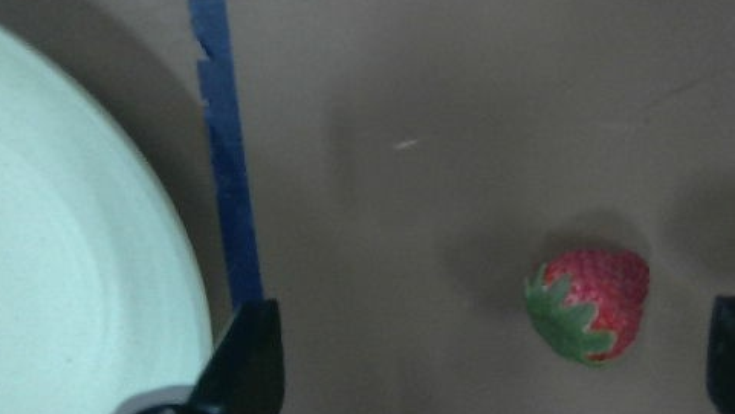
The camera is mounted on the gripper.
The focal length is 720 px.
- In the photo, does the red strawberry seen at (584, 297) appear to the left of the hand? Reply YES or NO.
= NO
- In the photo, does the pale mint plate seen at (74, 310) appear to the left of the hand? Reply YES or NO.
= YES
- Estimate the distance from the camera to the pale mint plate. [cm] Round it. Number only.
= 21
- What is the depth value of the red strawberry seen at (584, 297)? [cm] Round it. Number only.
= 19
